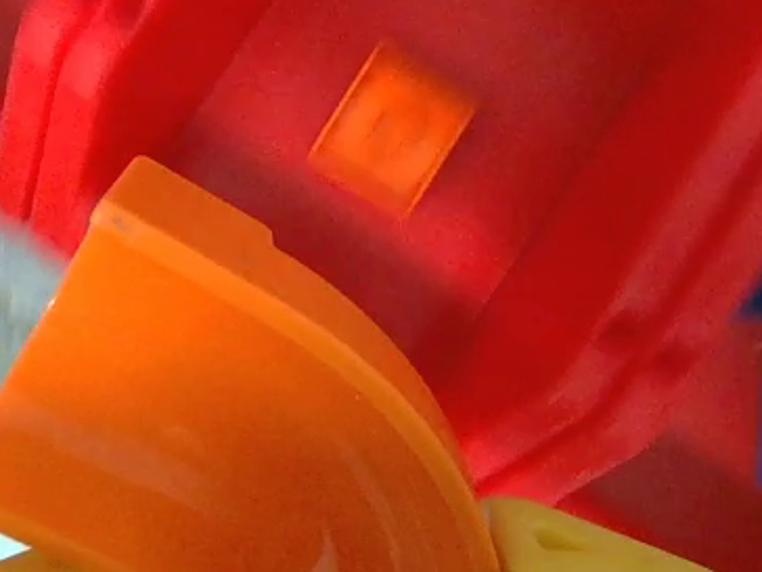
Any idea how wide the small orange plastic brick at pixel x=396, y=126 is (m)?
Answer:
0.032 metres
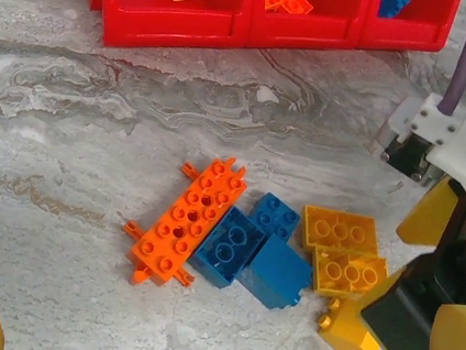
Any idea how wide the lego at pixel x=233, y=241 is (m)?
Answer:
0.032 metres
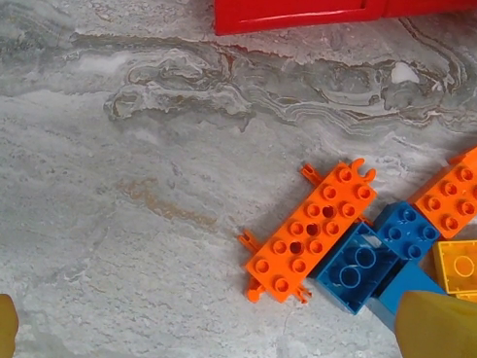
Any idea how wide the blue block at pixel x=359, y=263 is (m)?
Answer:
0.046 metres
